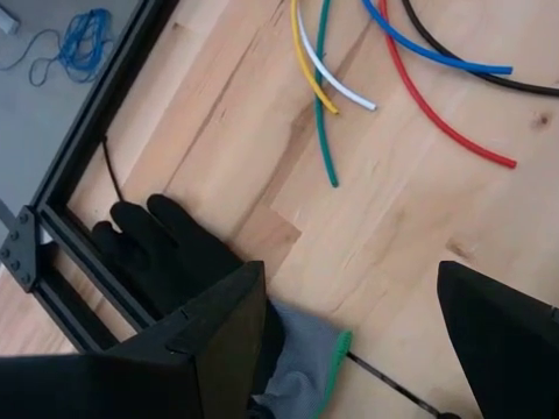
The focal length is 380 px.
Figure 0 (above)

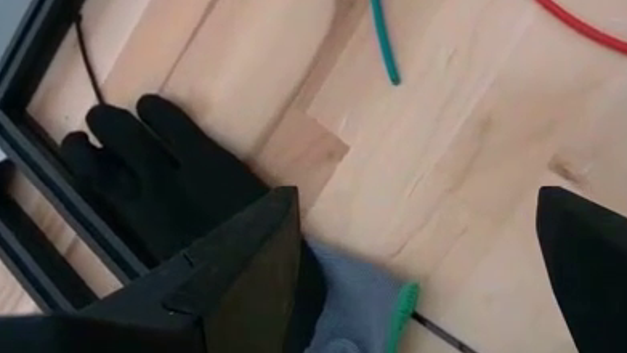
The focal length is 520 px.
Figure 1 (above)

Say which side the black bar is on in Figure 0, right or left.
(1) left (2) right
(1)
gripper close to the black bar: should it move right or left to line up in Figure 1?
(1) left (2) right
(1)
